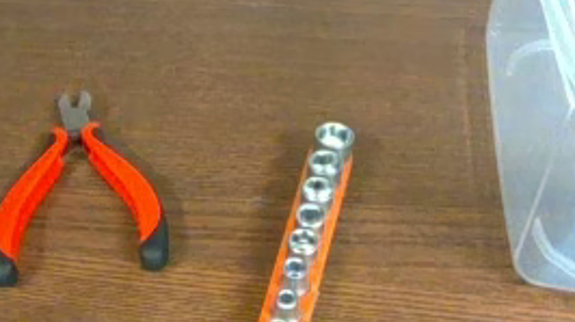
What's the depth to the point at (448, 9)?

About 40.0 centimetres from the camera.

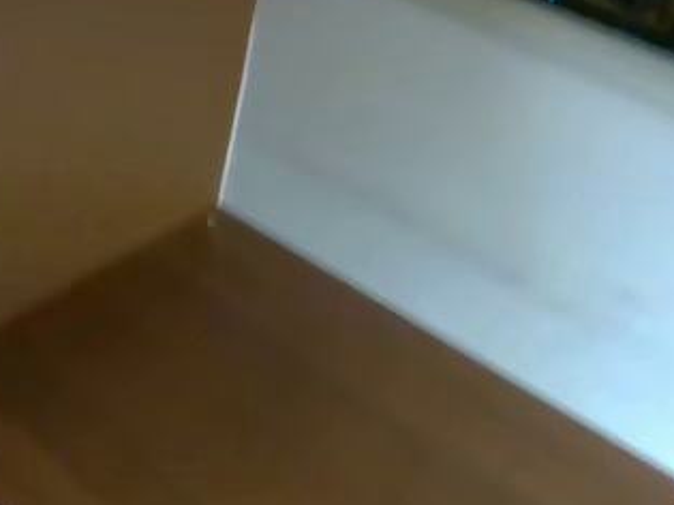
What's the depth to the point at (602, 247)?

About 70.3 centimetres from the camera.

